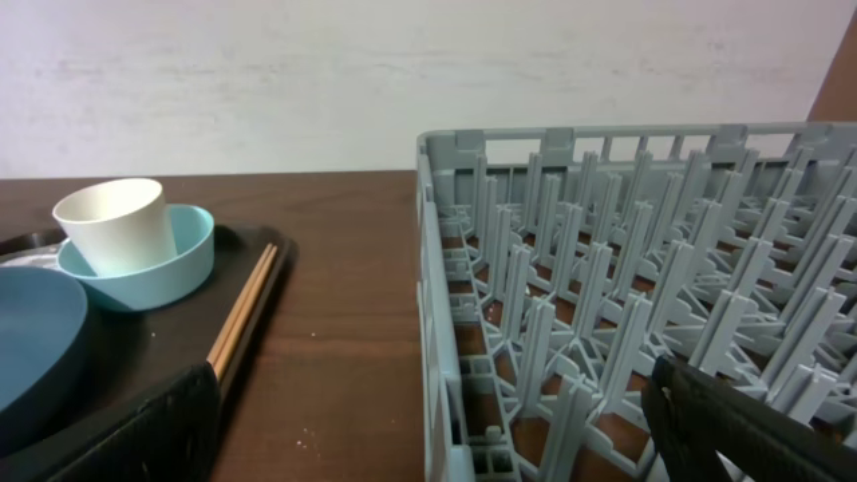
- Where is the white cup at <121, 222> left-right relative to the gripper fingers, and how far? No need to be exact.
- 228 mm to the left.
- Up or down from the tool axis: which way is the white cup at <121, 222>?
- Down.
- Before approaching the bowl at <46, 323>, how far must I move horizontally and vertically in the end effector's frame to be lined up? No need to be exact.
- 288 mm to the left, then 122 mm down.
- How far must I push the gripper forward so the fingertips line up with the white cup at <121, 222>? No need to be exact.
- Approx. 225 mm.
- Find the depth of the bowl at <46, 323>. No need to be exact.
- Approx. 326 mm.
